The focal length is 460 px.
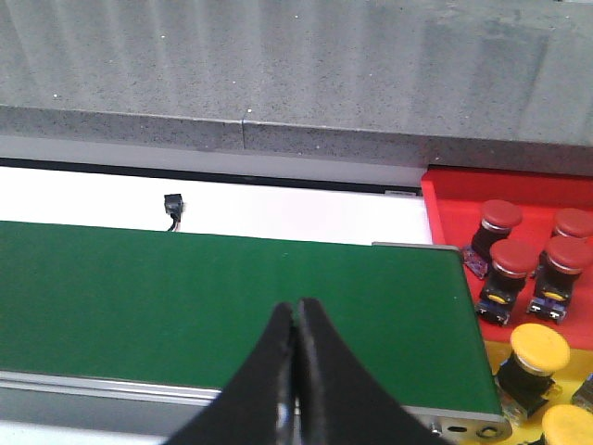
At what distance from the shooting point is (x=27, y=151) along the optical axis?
24.47 inches

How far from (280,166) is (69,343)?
33.4 centimetres

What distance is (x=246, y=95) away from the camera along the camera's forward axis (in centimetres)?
58.4

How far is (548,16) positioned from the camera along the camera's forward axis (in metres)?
0.835

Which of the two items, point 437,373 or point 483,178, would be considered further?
point 483,178

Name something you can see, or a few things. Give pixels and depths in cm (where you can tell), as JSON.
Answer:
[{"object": "green conveyor belt", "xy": [204, 287], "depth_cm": 36.7}, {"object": "yellow tray", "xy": [495, 348], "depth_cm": 37.5}, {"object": "small black connector", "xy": [173, 204], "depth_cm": 54.0}, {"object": "red tray", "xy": [445, 209]}]

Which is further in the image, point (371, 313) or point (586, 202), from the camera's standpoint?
point (586, 202)

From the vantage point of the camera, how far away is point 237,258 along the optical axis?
0.392m

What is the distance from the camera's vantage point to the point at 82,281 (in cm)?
37.1

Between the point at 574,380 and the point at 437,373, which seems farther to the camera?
the point at 574,380

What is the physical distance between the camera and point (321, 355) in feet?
0.279

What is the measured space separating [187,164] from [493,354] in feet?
1.374

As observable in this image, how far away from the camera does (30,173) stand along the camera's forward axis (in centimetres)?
61.4

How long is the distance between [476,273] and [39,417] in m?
0.405

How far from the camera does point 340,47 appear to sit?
2.331 ft

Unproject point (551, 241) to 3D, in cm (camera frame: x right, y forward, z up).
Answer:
(22.5, 40.1, -2.6)

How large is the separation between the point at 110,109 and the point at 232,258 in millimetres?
278

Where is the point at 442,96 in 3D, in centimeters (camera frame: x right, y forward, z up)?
(18.9, 58.2, 14.6)
